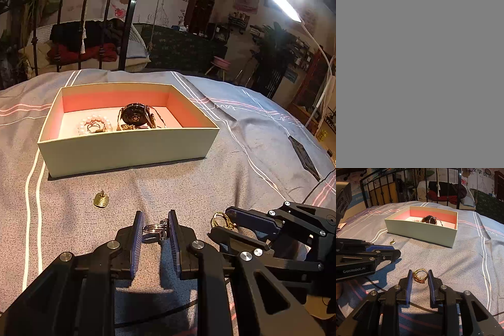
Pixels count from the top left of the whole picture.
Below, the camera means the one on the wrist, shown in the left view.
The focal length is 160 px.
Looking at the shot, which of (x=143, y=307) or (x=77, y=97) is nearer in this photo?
(x=143, y=307)

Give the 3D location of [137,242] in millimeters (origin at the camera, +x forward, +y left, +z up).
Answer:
(82, 17, -42)

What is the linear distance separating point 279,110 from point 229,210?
67.4 centimetres

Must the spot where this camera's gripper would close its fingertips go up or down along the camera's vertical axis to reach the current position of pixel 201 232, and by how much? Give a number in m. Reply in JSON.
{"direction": "down", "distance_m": 0.019}

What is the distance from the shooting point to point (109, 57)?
0.99 meters

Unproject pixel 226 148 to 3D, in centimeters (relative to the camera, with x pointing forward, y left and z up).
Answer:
(22.6, -8.8, 3.0)

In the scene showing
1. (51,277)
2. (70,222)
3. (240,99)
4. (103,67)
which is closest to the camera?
(51,277)

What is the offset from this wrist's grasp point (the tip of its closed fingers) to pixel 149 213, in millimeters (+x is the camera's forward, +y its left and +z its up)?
(9, 7, 0)

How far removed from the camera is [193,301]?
88mm

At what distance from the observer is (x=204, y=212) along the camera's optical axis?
0.498 ft

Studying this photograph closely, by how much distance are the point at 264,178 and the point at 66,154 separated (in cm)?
25.9

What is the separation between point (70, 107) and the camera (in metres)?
0.22

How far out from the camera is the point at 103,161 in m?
0.15

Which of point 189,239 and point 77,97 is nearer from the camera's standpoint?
point 189,239

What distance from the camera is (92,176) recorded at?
149mm

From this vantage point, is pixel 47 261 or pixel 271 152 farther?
pixel 271 152

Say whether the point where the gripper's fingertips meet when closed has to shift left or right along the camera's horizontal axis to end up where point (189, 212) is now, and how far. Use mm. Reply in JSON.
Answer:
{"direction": "right", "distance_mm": 31}

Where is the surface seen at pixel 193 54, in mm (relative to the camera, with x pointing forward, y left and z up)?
(2186, -472, 1954)

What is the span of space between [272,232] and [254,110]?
0.43 meters

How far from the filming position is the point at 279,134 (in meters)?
0.35

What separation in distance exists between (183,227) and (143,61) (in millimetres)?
1470

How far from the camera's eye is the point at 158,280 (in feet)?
0.32

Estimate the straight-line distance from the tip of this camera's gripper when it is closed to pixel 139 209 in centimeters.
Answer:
1.8

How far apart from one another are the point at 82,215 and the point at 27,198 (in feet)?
0.21

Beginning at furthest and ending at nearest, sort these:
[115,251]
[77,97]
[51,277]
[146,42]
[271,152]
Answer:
1. [146,42]
2. [271,152]
3. [77,97]
4. [115,251]
5. [51,277]

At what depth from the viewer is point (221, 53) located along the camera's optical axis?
2.42 m

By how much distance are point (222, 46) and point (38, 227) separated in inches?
139.58
